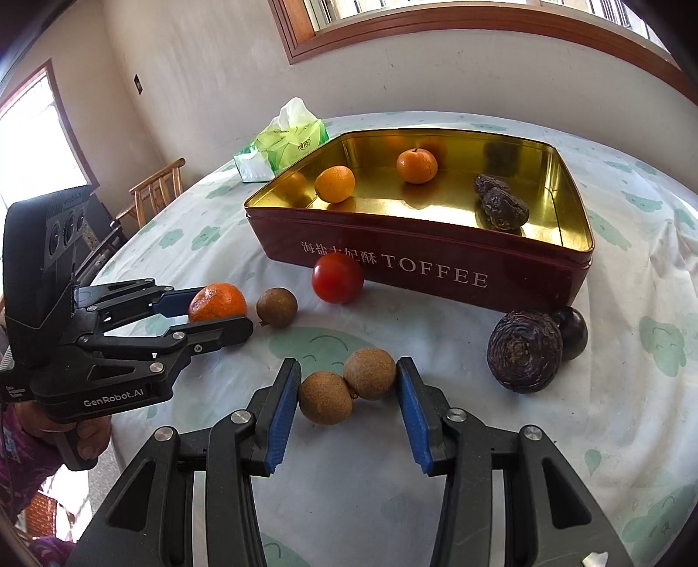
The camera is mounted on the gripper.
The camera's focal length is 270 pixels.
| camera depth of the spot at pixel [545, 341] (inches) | 3.5 |
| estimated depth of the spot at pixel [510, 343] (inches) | 4.0 |
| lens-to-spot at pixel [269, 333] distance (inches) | 6.5 |
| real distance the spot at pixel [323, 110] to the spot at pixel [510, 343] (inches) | 36.4 |
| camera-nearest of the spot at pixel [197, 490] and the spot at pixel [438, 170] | spot at pixel [197, 490] |
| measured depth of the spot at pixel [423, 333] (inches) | 5.5 |
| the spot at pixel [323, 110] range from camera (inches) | 29.3 |
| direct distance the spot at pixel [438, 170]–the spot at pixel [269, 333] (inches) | 9.4 |
